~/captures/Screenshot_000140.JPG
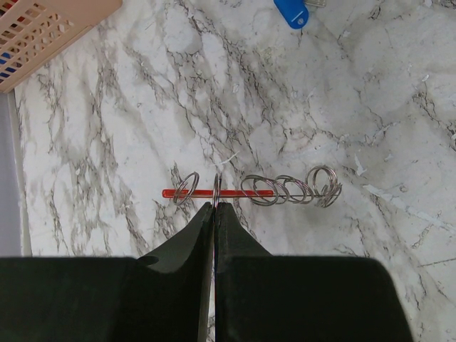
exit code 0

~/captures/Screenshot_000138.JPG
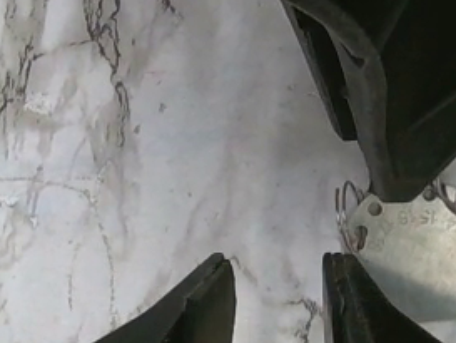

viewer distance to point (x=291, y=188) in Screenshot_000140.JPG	0.283 meters
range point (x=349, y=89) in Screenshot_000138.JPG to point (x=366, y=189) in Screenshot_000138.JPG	0.074 meters
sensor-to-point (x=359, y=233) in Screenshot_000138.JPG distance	0.204 meters
